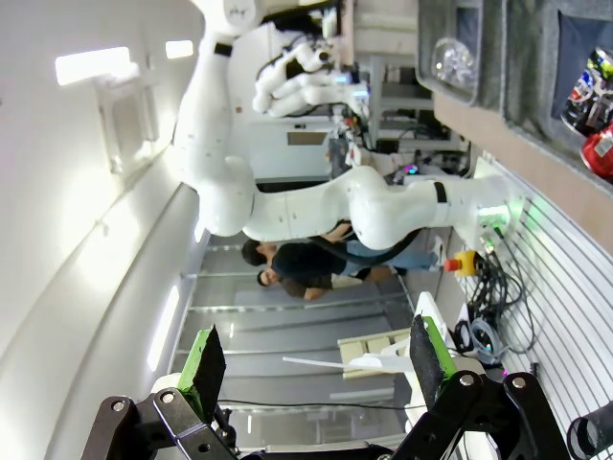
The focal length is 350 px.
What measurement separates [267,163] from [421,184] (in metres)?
4.63

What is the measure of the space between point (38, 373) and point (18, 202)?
900 mm

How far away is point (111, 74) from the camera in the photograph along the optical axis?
2153 mm

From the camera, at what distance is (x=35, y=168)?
1.47 m

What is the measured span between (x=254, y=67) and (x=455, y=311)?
13.222 feet

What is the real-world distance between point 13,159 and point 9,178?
0.349ft

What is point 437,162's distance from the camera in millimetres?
2514

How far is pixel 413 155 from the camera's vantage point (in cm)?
248.9

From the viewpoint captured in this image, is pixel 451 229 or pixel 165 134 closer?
pixel 451 229

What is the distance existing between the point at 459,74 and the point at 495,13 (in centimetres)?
22.4

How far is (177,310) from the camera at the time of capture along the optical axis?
3.37 m

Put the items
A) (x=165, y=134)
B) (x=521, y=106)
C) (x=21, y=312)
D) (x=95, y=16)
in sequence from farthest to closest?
(x=165, y=134) > (x=95, y=16) > (x=21, y=312) > (x=521, y=106)

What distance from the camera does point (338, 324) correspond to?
431.7 cm

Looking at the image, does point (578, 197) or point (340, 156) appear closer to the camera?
point (578, 197)

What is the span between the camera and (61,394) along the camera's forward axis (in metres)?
1.52

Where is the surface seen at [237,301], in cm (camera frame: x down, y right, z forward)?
(79.8, -83.9, 428.3)

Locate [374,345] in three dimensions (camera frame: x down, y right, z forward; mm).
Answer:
(1040, 675, 3225)

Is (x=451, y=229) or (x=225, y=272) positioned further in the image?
(x=225, y=272)

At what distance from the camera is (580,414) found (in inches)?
17.85

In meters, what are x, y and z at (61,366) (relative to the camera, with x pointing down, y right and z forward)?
(0.742, -1.394, 1.570)

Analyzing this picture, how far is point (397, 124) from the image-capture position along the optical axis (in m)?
2.25

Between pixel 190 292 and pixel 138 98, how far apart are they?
2250mm

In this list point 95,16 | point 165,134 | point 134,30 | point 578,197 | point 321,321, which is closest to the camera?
point 578,197
